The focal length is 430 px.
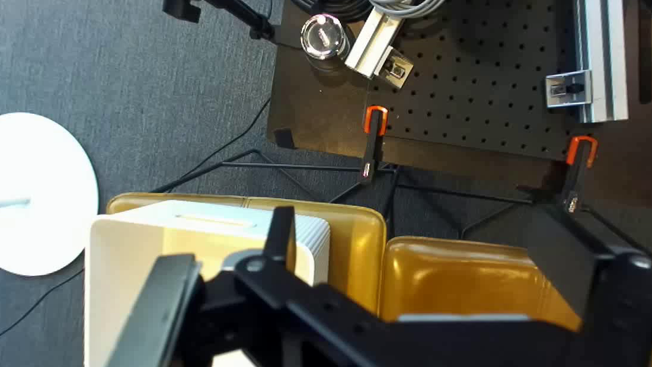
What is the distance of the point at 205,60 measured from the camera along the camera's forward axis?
1440mm

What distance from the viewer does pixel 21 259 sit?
1638 mm

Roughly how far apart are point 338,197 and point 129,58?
2.821 feet

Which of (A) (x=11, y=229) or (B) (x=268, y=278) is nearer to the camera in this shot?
(B) (x=268, y=278)

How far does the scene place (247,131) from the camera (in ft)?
4.725

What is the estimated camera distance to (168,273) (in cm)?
10.9

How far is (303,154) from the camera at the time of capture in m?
1.381

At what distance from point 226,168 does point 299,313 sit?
1.398 meters

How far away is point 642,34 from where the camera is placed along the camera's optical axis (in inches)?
21.08

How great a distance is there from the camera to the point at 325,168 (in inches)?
52.52

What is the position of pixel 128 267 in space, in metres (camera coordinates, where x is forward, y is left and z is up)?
(0.628, 0.280, -0.119)

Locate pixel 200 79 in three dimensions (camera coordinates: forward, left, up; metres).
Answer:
(1.450, 0.418, 0.347)

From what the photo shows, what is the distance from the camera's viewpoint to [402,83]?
59.2cm

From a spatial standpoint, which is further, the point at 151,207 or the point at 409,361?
the point at 151,207

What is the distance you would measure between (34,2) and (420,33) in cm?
154.9

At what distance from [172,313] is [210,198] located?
2.099 feet

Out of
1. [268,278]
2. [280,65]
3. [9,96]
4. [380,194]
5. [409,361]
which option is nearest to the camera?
[409,361]

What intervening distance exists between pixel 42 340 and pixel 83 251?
1.300 feet

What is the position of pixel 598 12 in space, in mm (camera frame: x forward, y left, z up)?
(514, -329, 207)

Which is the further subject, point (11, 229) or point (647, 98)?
point (11, 229)

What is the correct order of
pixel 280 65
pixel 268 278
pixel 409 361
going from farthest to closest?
pixel 280 65 > pixel 268 278 > pixel 409 361

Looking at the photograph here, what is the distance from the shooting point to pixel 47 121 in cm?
155.5

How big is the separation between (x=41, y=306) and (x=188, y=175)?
791 mm
